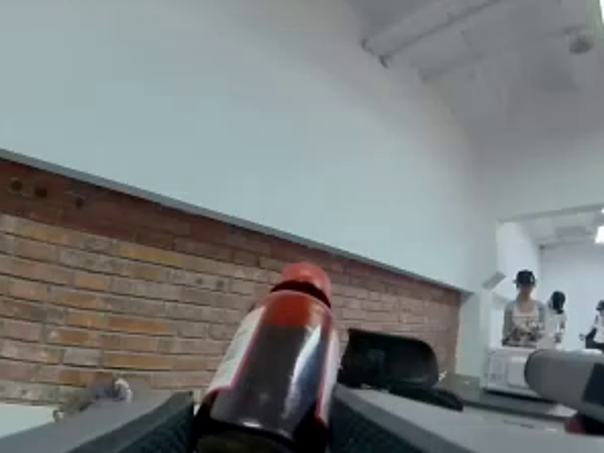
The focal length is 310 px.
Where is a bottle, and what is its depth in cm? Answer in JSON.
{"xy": [266, 407], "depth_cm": 9.9}
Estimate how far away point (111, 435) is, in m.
0.073
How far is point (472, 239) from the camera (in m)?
2.622
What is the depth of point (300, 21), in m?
1.415
